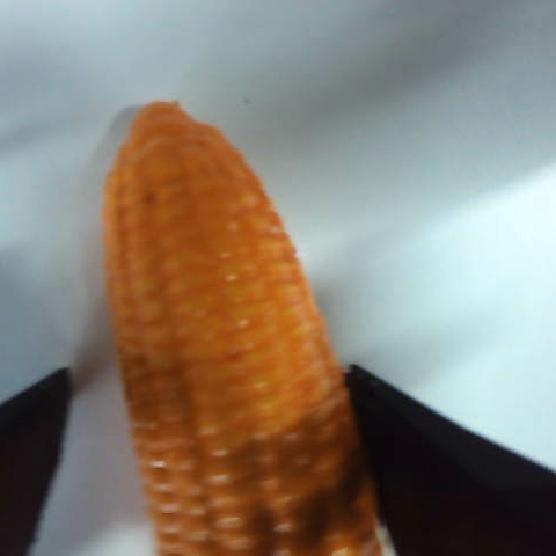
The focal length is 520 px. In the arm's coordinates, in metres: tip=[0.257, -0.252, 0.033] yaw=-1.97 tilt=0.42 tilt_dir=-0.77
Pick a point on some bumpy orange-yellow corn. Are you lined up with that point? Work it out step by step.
Bumpy orange-yellow corn: at (254, 468)
Spot straight below the gripper: (207, 385)
Gap right in the picture ≈ 0.001 m
Gap up in the picture ≈ -0.008 m
Picture right, in the arm's axes = (cos(yaw), sin(yaw)) = (cos(-1.97), sin(-1.97)) = (-0.389, -0.921)
Picture up, in the arm's axes = (-sin(yaw), cos(yaw)) = (0.921, -0.389)
Move = gap right * picture right + gap up * picture up = 0.001 * (-0.389, -0.921) + (-0.008) * (0.921, -0.389) = (-0.008, 0.002) m
New position = tip + move = (0.257, -0.252) + (-0.008, 0.002) = (0.249, -0.250) m
Length of the move = sqrt((-0.008)^2 + 0.002^2) = 0.008 m
Lined up (within 0.02 m)? 0.008 < 0.02, so yes
